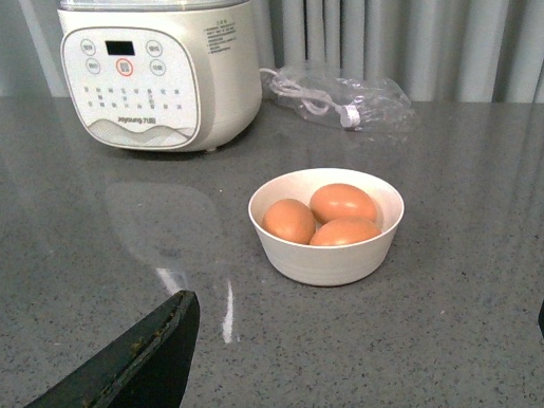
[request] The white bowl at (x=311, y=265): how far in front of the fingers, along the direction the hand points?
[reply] 6.2 inches
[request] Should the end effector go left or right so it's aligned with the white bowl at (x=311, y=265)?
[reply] Left
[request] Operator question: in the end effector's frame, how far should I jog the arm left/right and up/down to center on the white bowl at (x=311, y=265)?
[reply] Left 0.8 inches, down 4.4 inches
